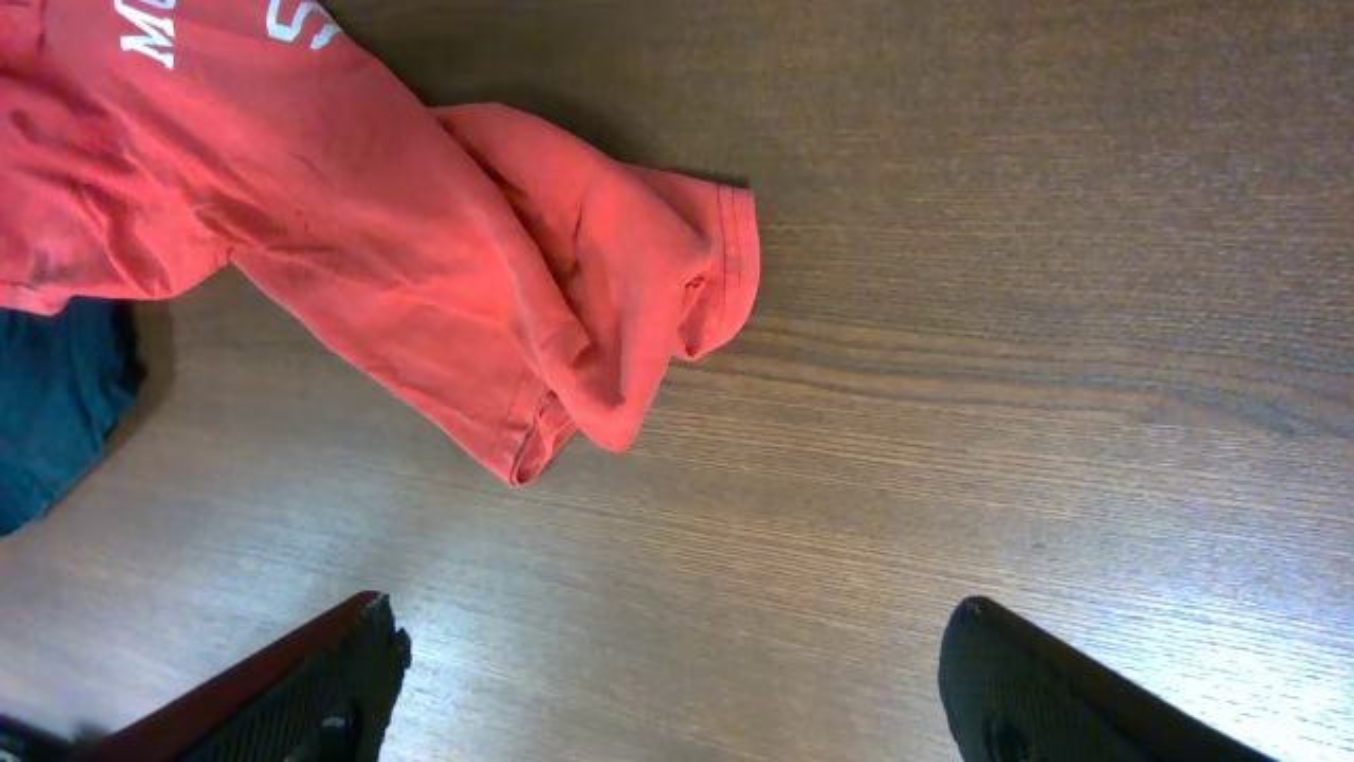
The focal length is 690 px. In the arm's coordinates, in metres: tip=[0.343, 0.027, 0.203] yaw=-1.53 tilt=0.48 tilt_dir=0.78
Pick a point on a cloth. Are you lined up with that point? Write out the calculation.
Cloth: at (510, 267)
Where the gripper would land: (838, 424)
Gap right in the picture ≈ -0.143 m
Gap up in the picture ≈ 0.068 m
Picture right, in the arm's axes = (cos(yaw), sin(yaw)) = (cos(-1.53), sin(-1.53)) = (0.041, -0.999)
Picture up, in the arm's axes = (-sin(yaw), cos(yaw)) = (0.999, 0.041)
Move = gap right × picture right + gap up × picture up = -0.143 × (0.041, -0.999) + 0.068 × (0.999, 0.041) = (0.062, 0.146) m
New position = tip + move = (0.343, 0.027) + (0.062, 0.146) = (0.405, 0.173) m
Distance to move = √(0.062² + 0.146²) = 0.159 m
Lined up (within 0.02 m)? 0.159 ≥ 0.02, so no
